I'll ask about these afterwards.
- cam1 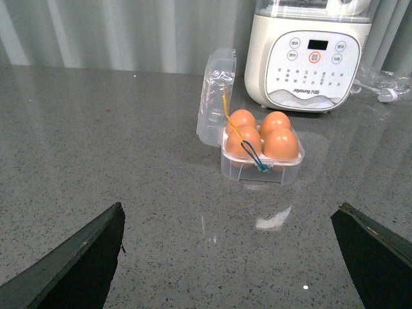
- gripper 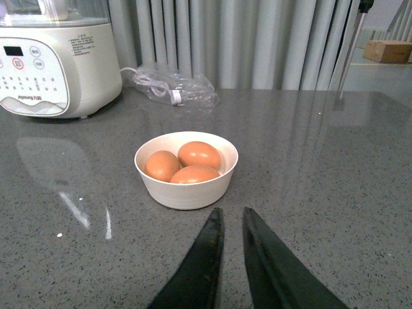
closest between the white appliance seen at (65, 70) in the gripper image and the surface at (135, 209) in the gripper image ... the surface at (135, 209) in the gripper image
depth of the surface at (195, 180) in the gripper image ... 10 inches
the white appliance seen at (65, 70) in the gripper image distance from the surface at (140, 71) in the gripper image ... 10 inches
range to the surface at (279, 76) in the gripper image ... 28 inches
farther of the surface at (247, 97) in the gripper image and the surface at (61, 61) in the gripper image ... the surface at (247, 97) in the gripper image
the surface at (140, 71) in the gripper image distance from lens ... 26 inches
